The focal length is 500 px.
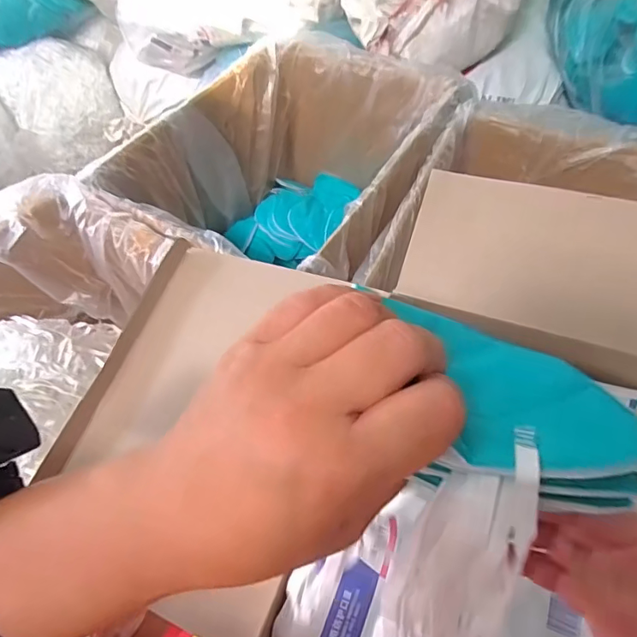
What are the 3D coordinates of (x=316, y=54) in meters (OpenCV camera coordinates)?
(-0.004, -0.551, 1.033)

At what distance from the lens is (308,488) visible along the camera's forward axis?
15.0 centimetres

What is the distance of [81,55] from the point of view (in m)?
1.61

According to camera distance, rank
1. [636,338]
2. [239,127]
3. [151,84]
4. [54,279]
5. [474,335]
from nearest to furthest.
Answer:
[474,335] → [636,338] → [54,279] → [239,127] → [151,84]

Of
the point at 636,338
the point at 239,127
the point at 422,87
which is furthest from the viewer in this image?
the point at 239,127

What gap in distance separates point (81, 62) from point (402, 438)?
6.023 feet

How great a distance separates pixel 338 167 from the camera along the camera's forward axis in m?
1.24

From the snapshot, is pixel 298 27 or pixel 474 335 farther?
pixel 298 27

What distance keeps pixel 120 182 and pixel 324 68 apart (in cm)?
49.3

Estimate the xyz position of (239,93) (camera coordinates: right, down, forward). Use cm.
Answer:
(-16.3, -46.3, 102.1)

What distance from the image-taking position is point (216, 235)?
0.69m

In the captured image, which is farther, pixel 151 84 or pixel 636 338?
pixel 151 84

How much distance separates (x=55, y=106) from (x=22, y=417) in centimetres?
160.7

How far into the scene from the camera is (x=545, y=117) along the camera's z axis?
0.81 meters

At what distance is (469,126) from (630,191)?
0.920ft

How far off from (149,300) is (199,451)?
270 millimetres

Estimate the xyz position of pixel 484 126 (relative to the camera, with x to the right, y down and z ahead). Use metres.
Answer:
(0.286, -0.331, 0.854)

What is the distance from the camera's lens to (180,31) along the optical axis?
4.255 feet

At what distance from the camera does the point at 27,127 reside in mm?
1503

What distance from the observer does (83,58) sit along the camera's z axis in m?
1.60

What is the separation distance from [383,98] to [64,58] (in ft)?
3.71

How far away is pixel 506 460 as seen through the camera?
6.73 inches

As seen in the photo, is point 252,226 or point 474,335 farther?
point 252,226
